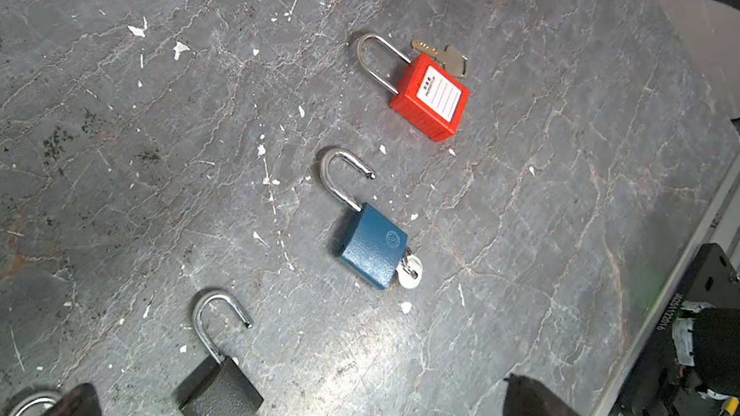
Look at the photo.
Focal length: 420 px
Prompt: If the arm carries something sideways from the black padlock seen at (225,400) to the blue padlock seen at (374,248), which direction does it move across the picture, right or left?
Response: right

Prompt: Shove the red lock toward the black padlock seen at (225,400): does it go right or left in this picture?
Response: left

Prompt: In a y-up frame laid over the photo, is the y component of the offset vector from the red lock toward the black padlock seen at (225,400) positive or negative?
Response: negative

